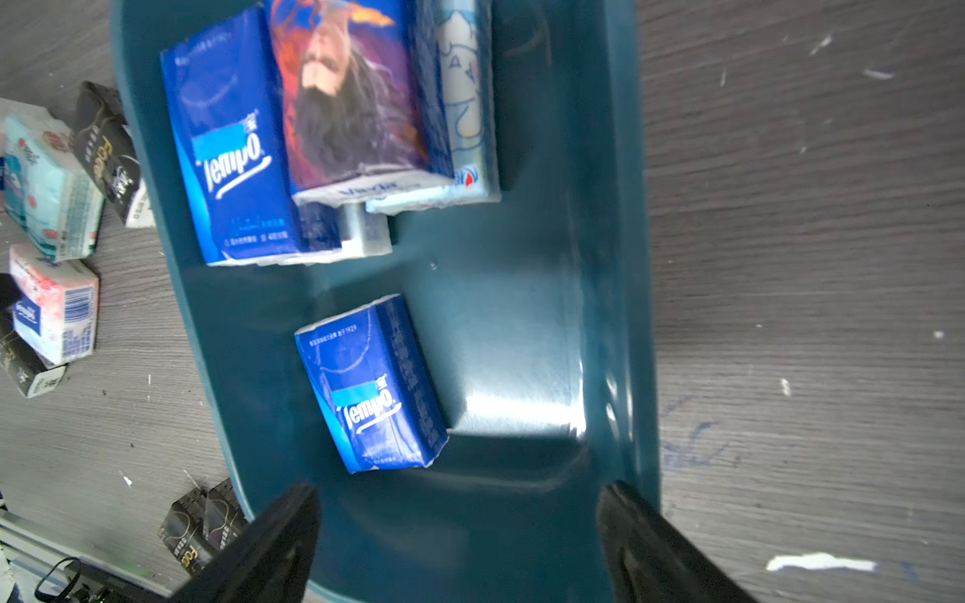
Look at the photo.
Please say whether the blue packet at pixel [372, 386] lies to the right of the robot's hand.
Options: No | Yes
No
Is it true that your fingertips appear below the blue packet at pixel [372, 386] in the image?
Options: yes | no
yes
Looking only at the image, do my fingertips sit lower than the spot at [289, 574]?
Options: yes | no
no
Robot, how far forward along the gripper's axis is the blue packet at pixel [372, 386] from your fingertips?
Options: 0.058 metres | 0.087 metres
0.058 metres
